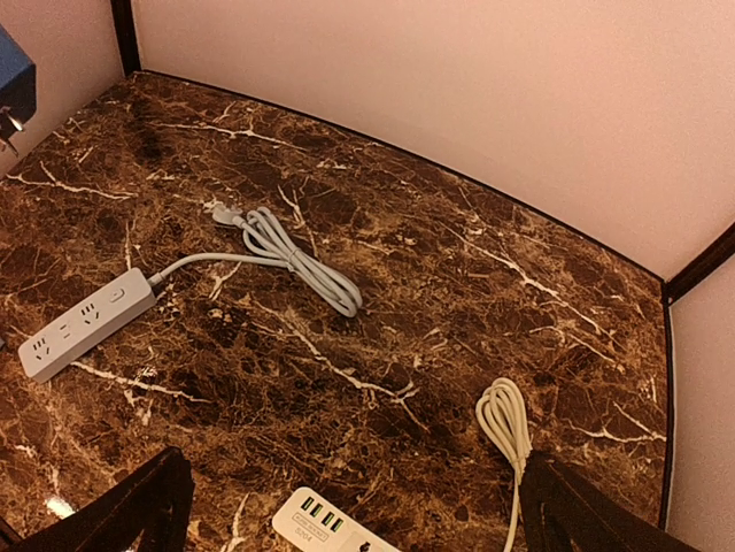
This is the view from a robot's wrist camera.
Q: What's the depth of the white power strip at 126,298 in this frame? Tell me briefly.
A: 36.9 cm.
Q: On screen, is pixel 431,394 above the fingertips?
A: Yes.
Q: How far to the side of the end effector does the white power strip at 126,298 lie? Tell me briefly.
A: Around 24.5 cm left.
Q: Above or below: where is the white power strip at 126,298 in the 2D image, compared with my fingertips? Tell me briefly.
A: The white power strip at 126,298 appears above the fingertips in the 2D image.
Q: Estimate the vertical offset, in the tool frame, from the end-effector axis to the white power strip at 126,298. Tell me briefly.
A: Go 9.3 cm down.
